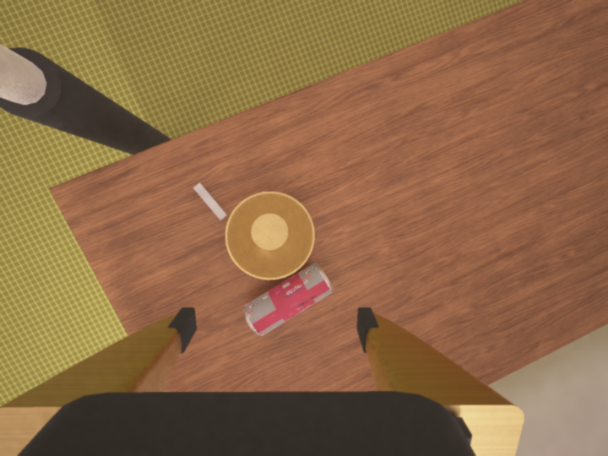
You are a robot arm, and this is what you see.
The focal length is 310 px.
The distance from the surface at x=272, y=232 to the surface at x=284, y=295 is 4.0 inches.
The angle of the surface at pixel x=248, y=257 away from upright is 33°.
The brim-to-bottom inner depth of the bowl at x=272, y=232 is 2.2 inches.
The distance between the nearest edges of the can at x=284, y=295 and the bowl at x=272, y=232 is 0.7 inches.
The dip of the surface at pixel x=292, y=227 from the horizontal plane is 44°.
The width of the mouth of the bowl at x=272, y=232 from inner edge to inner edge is 4.7 inches.
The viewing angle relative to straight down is 9°.
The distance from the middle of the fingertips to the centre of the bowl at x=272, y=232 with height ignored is 0.2 inches.
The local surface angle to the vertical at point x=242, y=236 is 41°.
